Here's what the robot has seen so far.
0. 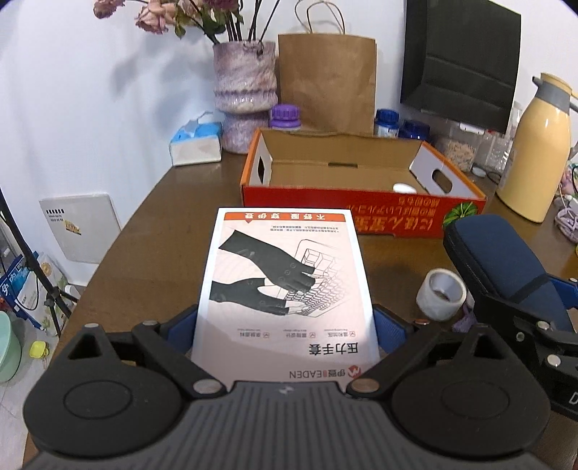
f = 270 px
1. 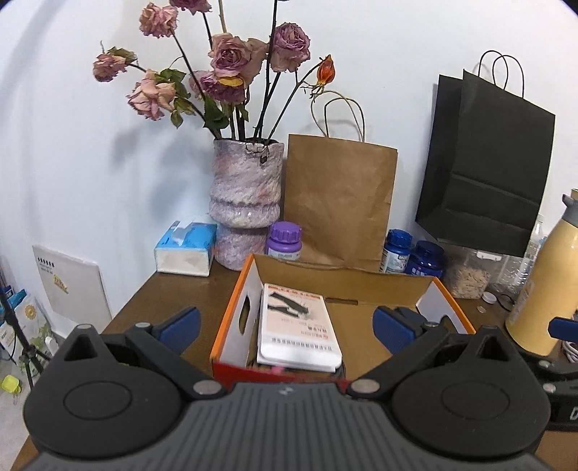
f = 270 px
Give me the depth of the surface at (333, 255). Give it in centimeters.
Approximately 51.0 centimeters
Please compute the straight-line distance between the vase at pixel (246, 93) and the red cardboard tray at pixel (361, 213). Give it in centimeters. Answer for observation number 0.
Approximately 32.7 centimeters
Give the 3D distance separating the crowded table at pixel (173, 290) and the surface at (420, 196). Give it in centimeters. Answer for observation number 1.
Approximately 52.0 centimeters
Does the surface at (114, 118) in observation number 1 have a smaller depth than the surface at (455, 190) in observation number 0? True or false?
False
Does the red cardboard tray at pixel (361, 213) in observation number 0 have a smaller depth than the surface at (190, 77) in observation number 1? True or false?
True
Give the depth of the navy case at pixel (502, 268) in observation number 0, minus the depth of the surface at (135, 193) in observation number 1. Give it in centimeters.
-46.8 centimeters
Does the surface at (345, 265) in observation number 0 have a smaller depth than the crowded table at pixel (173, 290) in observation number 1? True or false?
True
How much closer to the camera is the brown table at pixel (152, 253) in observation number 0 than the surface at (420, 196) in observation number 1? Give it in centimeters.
22.1 centimeters
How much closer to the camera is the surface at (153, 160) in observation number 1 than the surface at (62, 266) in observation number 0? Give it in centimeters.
41.5 centimeters
